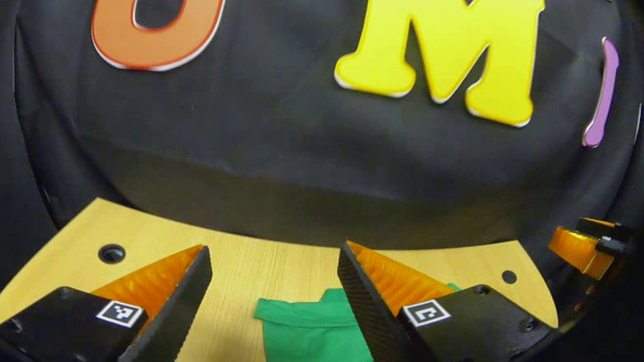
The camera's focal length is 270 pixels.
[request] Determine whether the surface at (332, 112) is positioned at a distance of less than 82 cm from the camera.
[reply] yes
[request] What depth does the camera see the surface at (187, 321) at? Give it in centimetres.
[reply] 9.2 cm
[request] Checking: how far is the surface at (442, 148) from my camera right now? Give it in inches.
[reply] 18.0 in
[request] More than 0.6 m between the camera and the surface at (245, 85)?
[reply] no
